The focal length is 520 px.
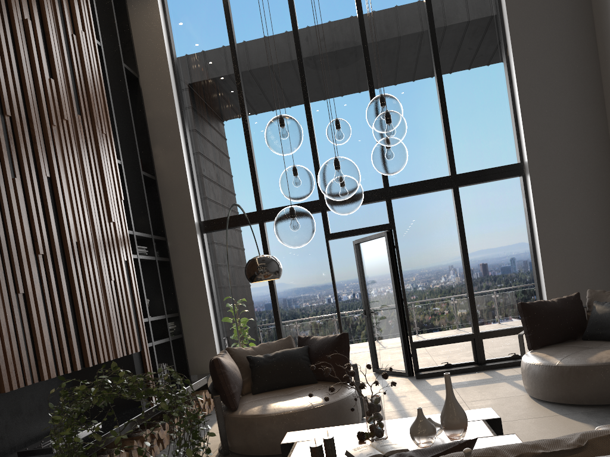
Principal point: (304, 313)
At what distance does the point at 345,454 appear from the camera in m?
3.09

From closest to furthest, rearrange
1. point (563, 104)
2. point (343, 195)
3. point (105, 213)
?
point (343, 195) < point (105, 213) < point (563, 104)

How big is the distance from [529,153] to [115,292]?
5.07 meters

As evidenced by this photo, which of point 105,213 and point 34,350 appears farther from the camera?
point 105,213

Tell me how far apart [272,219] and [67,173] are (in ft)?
9.66

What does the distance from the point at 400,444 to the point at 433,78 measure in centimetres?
538

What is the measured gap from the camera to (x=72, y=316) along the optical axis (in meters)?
4.35

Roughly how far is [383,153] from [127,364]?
3.39 metres

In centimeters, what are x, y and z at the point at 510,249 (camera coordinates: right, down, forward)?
(265, -83, 671)

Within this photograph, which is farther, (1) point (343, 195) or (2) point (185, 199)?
(2) point (185, 199)

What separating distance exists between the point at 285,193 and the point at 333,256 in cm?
2111

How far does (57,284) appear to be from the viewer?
4.21 m

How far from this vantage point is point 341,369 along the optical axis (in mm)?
5122

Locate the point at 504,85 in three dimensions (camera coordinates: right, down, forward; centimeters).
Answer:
(253, -288, 660)

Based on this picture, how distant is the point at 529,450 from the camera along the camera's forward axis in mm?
1539

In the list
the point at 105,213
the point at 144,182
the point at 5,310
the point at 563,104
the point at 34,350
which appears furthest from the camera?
the point at 144,182

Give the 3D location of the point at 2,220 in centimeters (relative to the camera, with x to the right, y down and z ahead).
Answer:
(-214, -66, 369)

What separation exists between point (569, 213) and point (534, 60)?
6.20ft

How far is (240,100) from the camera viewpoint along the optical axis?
6.95 m

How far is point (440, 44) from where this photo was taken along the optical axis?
6.67 metres

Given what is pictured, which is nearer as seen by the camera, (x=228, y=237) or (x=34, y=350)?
(x=34, y=350)

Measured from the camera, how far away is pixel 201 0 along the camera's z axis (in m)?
7.04

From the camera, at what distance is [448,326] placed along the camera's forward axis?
22.6ft
